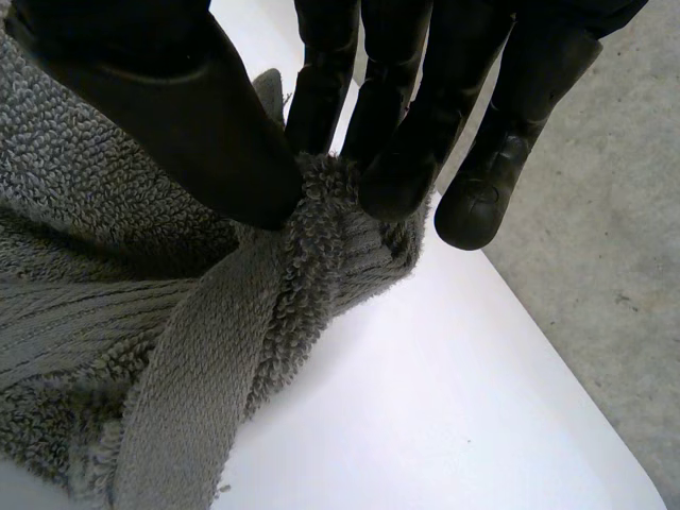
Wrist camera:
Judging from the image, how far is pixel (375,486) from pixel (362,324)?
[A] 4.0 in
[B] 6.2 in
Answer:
A
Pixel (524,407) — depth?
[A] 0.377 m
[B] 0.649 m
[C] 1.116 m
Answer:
A
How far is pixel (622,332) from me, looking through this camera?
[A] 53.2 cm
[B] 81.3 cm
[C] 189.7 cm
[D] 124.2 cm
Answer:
A
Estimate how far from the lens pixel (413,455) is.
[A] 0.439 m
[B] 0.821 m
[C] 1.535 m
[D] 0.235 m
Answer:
D
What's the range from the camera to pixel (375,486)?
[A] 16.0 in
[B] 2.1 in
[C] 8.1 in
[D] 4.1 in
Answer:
C
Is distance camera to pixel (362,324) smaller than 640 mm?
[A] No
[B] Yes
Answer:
B
